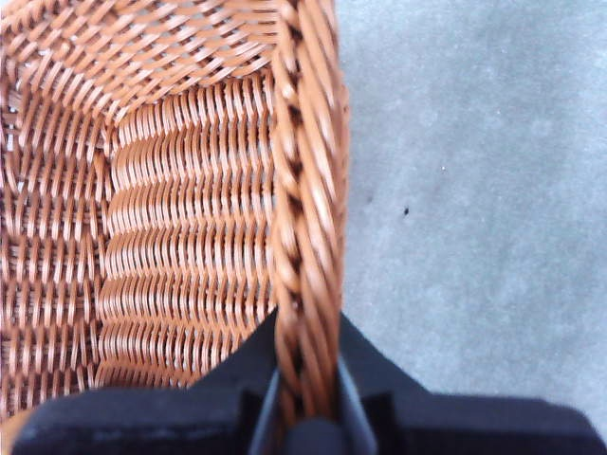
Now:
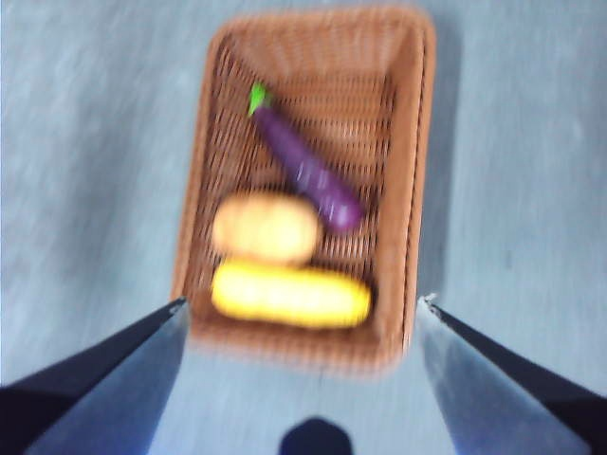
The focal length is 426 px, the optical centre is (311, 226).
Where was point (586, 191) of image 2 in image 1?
out of view
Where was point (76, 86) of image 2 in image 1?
out of view
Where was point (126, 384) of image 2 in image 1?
on the gripper
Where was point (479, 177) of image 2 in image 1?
out of view
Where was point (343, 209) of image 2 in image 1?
out of view
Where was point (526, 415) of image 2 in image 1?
on the gripper
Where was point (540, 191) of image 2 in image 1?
out of view
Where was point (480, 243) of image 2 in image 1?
out of view
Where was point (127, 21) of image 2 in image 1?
out of view
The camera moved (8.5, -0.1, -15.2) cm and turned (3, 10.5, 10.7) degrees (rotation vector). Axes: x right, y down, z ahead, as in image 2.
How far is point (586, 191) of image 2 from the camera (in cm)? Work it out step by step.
Match in image 1: out of view, so can't triangulate
Estimated depth: about 34.4 cm
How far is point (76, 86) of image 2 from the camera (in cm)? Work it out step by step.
Match in image 1: out of view, so can't triangulate
Estimated depth: about 48.8 cm
